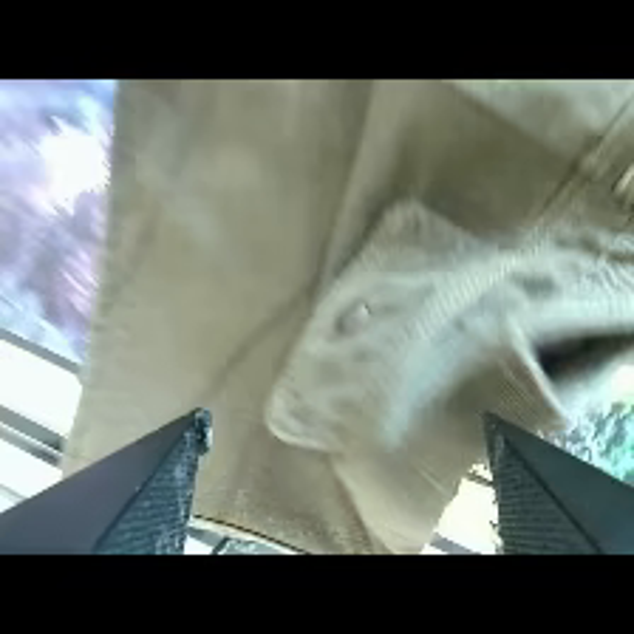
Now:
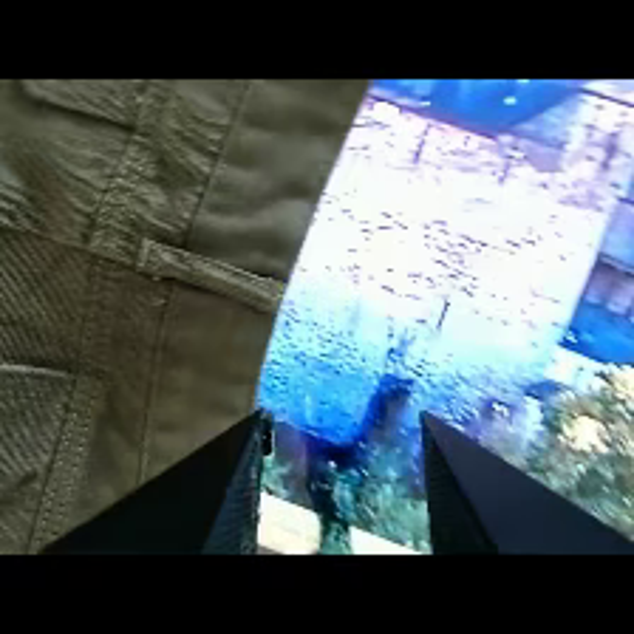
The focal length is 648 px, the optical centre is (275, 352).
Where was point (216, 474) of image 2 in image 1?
on the gripper
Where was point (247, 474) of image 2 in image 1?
on the gripper
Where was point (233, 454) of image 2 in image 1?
on the gripper
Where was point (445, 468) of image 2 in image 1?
on the gripper
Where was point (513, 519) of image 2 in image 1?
on the gripper
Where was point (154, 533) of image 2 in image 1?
on the gripper
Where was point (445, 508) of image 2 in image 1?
on the gripper
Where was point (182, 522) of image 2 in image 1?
on the gripper
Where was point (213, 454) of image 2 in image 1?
on the gripper
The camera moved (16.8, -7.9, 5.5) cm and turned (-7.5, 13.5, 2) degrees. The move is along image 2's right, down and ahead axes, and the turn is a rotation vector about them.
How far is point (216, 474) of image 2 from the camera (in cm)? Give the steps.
Same point in image 1: it moves with the camera, so can't triangulate
Depth by eye ≈ 12.7 cm
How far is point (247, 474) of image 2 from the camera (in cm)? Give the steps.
Same point in image 1: it moves with the camera, so can't triangulate
Depth by eye ≈ 14.2 cm
